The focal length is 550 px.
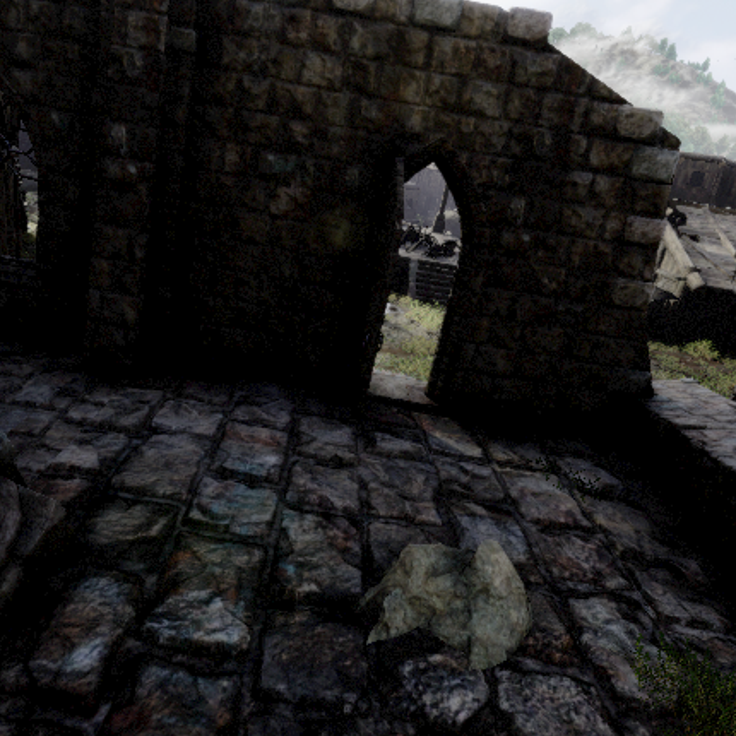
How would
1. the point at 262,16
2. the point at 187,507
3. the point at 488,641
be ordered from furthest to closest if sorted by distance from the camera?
the point at 262,16
the point at 187,507
the point at 488,641

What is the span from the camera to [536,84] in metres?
7.47

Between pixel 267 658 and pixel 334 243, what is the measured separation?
5558 millimetres

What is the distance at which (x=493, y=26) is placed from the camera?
714cm

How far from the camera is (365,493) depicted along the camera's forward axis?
6.74 m

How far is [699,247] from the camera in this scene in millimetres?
25657

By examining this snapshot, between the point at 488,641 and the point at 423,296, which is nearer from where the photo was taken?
the point at 488,641

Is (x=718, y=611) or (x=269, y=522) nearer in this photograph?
(x=269, y=522)

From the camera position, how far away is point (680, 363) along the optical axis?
72.3ft

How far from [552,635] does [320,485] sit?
272cm

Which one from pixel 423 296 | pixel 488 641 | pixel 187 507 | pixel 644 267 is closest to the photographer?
pixel 488 641

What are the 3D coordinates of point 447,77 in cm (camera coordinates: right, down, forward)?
(109, -406, 736)

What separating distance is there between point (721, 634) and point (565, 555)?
144 centimetres

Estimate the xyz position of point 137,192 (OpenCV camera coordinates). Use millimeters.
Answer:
(-3214, -2451, 7092)

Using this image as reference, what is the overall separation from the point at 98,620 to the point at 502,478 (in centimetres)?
523

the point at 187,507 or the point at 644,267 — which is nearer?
the point at 187,507

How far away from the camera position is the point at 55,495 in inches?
213

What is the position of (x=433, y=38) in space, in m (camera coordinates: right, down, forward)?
(0.89, -4.52, 7.15)

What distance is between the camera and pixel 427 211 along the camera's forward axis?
2305 inches

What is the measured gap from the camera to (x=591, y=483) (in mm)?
8196

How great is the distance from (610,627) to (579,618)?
28cm

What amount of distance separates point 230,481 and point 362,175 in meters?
4.63

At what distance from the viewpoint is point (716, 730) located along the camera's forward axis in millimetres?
4876
